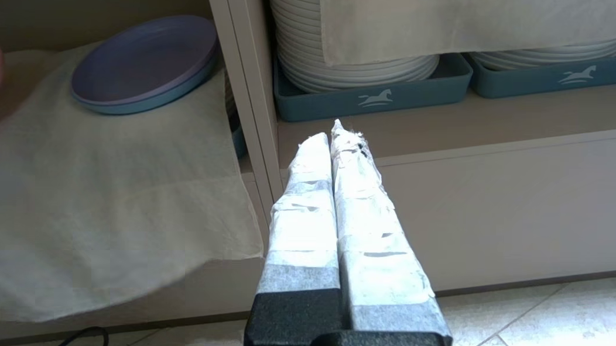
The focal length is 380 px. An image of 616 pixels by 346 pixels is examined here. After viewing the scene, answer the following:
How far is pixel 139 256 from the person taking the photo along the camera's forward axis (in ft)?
1.55

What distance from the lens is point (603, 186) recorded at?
50.6 cm

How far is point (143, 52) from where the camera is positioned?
0.51m

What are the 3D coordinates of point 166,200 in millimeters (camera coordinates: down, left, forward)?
(33, 170, 449)

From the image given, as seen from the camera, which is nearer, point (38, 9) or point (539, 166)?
point (539, 166)

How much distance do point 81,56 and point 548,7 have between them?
23.67 inches

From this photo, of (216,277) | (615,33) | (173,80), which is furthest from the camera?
(216,277)

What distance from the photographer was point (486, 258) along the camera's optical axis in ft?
1.98

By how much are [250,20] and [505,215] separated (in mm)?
429

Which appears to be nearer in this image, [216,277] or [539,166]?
[539,166]

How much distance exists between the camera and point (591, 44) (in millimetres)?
454

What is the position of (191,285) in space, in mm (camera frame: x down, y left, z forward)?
(178, 186, 596)

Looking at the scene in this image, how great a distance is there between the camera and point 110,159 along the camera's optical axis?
429mm

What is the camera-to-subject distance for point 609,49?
18.37 inches

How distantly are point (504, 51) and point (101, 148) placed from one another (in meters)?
0.50

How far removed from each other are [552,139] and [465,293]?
0.36 m

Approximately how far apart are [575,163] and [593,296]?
0.36m

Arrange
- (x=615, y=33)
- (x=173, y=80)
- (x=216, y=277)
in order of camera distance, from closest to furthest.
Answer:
(x=173, y=80) < (x=615, y=33) < (x=216, y=277)

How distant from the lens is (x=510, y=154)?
447 mm

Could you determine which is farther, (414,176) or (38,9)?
(38,9)

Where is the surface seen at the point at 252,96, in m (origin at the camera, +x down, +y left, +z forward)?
(-0.076, 0.055, 0.366)

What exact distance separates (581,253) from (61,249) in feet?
2.51

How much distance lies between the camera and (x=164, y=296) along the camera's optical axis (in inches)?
24.26
